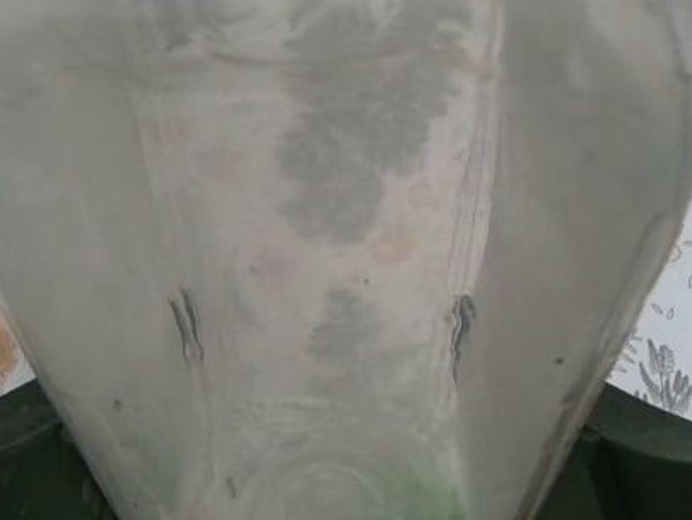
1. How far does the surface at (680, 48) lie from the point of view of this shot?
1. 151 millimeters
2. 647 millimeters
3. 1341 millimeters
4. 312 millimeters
4.
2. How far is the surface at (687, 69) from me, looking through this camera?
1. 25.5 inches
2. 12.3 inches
2.
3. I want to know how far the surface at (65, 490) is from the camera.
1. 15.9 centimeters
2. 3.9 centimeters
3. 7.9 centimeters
3.
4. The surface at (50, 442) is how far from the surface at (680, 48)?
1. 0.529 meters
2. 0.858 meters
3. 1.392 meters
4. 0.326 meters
4.
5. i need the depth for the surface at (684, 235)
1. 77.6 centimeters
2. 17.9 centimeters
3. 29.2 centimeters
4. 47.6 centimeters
3.
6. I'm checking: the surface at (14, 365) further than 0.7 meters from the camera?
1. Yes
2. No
2.
